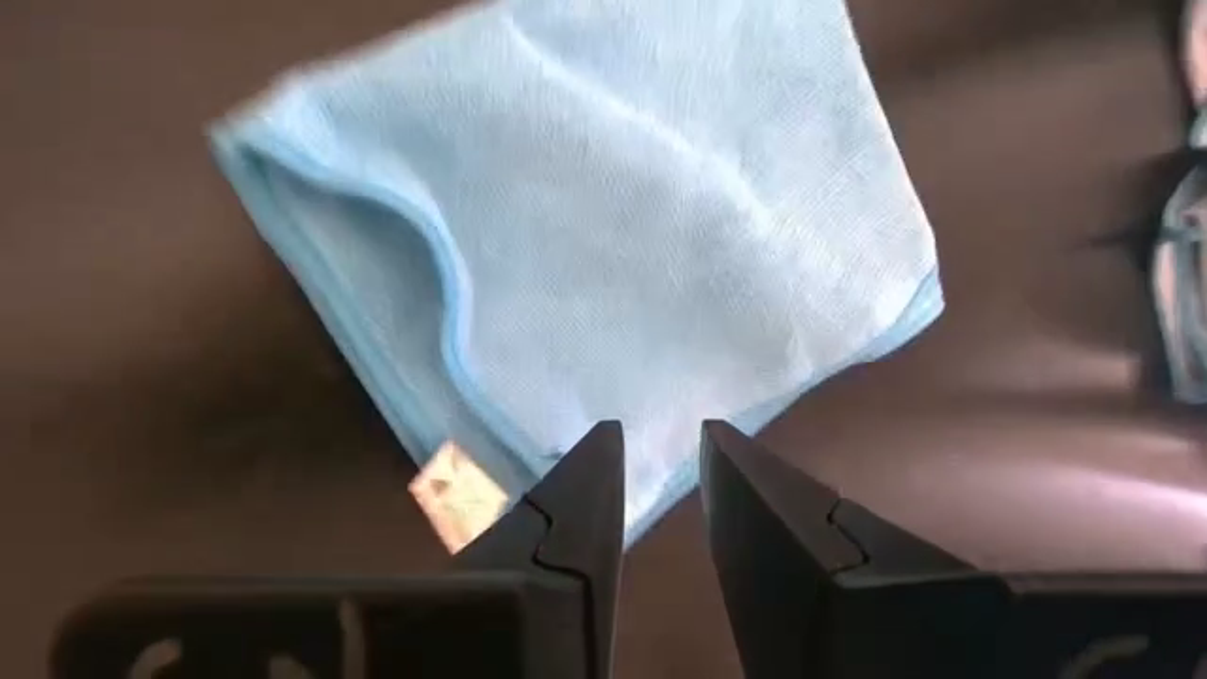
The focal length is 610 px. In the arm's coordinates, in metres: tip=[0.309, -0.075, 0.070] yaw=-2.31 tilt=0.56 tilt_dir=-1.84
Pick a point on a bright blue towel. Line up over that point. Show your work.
Bright blue towel: at (623, 225)
Going straight down, the gripper lands at: (524, 391)
Gap right in the image ≈ 0.032 m
Gap up in the image ≈ 0.047 m
Image right, in the arm's axes = (cos(yaw), sin(yaw)) = (cos(-2.31), sin(-2.31)) = (-0.674, -0.739)
Image up, in the arm's axes = (-sin(yaw), cos(yaw)) = (0.739, -0.674)
Move = gap right × image right + gap up × image up = 0.032 × (-0.674, -0.739) + 0.047 × (0.739, -0.674) = (0.013, -0.055) m
Target = tip + move = (0.309, -0.075) + (0.013, -0.055) = (0.322, -0.130) m
Length of the move = √(0.013² + (-0.055)²) = 0.057 m
Already lined up (within 0.02 m)? 0.057 ≥ 0.02, so no
